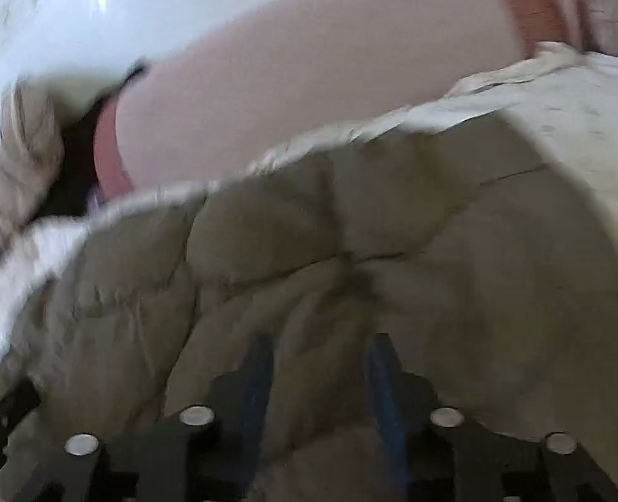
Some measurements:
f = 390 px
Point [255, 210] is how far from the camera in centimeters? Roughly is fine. 24 centimetres
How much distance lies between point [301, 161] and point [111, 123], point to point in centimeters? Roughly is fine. 50 centimetres
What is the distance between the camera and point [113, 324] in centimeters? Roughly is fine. 22 centimetres
